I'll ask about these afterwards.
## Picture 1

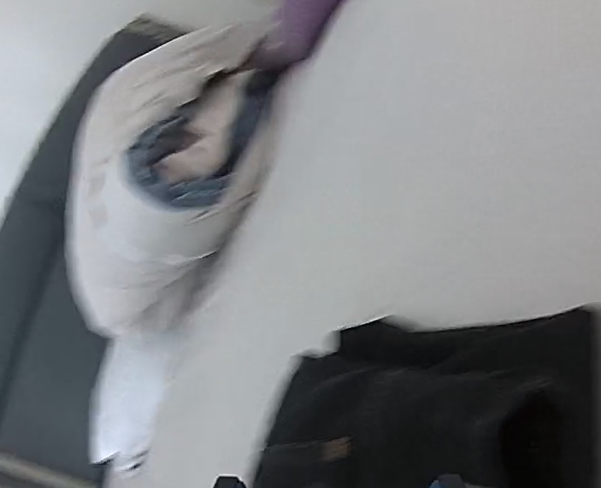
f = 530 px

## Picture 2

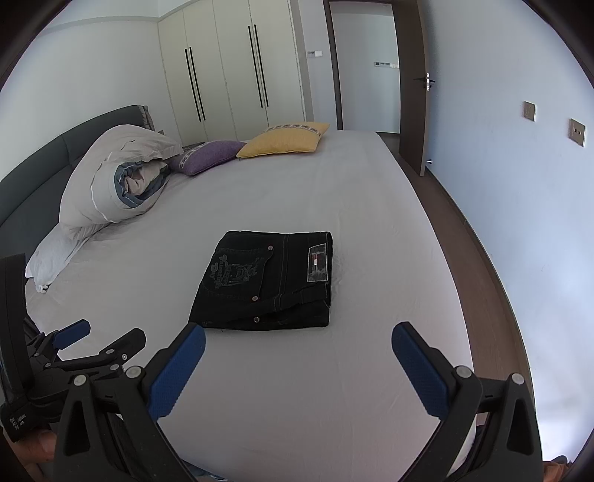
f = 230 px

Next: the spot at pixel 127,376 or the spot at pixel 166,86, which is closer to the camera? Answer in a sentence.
Comparing the spot at pixel 127,376 and the spot at pixel 166,86, the smaller distance from the camera belongs to the spot at pixel 127,376.

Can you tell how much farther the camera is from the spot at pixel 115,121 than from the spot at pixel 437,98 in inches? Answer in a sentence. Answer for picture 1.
Taking the spot at pixel 437,98 as the reference, the spot at pixel 115,121 is farther away by 28.1 inches.

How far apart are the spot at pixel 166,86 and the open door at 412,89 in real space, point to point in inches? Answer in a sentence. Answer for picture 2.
The segment joining the spot at pixel 166,86 and the open door at 412,89 has a length of 114.1 inches.

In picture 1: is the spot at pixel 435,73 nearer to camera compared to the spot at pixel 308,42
yes

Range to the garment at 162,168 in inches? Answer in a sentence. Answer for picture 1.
The camera is separated from the garment at 162,168 by 35.9 inches.

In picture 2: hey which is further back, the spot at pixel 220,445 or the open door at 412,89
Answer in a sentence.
Comparing the open door at 412,89 and the spot at pixel 220,445, the more distant object is the open door at 412,89.

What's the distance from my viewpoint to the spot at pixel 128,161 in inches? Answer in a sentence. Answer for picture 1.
The spot at pixel 128,161 has a depth from the camera of 35.2 inches.

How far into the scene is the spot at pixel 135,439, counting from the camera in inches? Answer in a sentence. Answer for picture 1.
Relative to the camera, the spot at pixel 135,439 sits at a depth of 45.9 inches.

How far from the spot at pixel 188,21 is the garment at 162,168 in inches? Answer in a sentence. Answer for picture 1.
The direct distance between the garment at 162,168 and the spot at pixel 188,21 works out to 72.5 inches.

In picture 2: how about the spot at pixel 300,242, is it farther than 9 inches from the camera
yes

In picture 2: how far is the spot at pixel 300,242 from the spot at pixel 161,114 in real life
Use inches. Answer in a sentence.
Measured in 3D, the distance from the spot at pixel 161,114 to the spot at pixel 300,242 is 105.8 inches.

